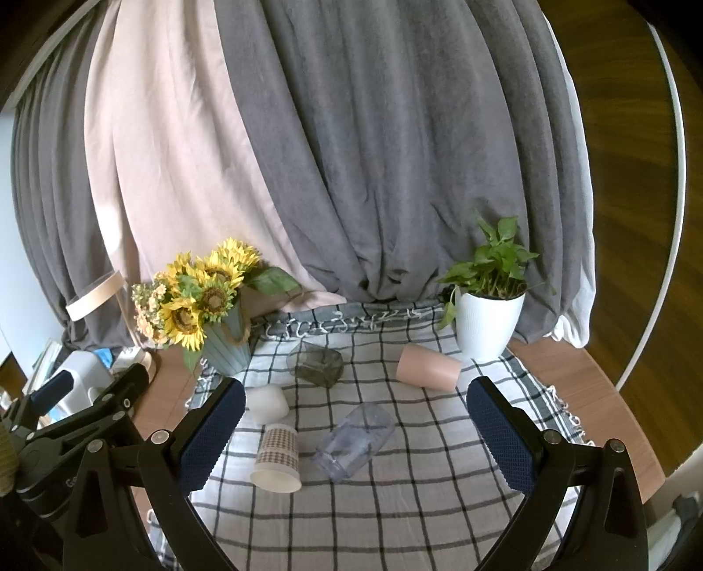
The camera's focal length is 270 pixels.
When swapping the pink cup near (421, 367) and the houndstooth paper cup near (274, 472), which object travels toward the left of the frame: the houndstooth paper cup near (274, 472) or the pink cup near (421, 367)? The pink cup.
Reading the image line by line, starting at the top like a page of text, which of the houndstooth paper cup near (274, 472) or the pink cup near (421, 367) comes later? The houndstooth paper cup.
